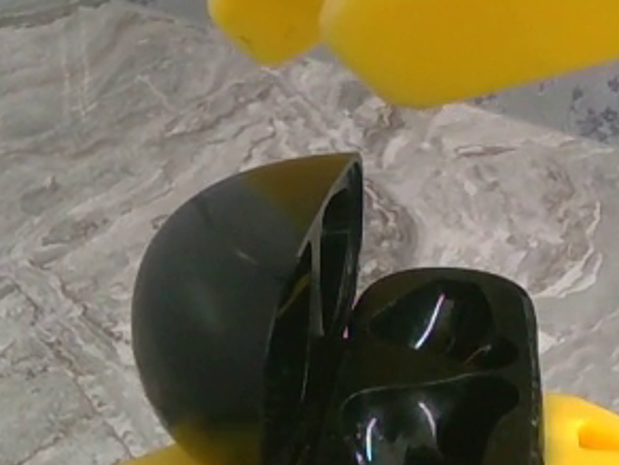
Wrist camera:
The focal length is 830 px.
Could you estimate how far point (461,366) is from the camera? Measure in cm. 8.3 cm, roughly.
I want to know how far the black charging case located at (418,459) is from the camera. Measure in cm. 7.8 cm.
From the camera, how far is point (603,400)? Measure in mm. That's 451 mm.
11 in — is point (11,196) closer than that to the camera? No.
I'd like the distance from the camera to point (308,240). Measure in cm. The camera is 7.1 cm from point (308,240).
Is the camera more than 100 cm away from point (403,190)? No.
